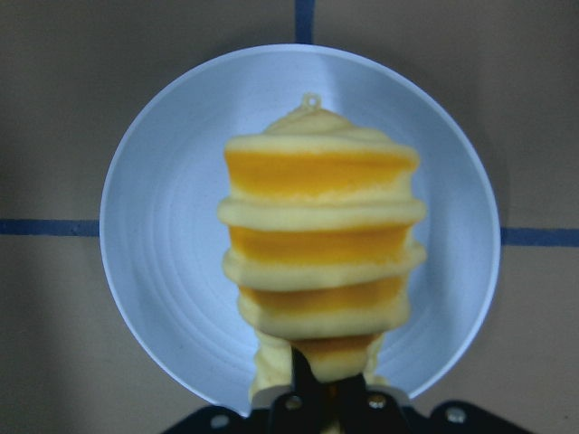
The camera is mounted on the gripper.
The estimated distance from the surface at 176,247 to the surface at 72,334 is 0.10 m.
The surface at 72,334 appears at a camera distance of 0.26 m.
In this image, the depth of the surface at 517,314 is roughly 0.22 m.
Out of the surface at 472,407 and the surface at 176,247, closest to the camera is the surface at 472,407.
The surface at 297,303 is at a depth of 0.12 m.
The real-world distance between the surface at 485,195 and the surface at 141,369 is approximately 0.22 m.
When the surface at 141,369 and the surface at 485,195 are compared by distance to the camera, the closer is the surface at 485,195.
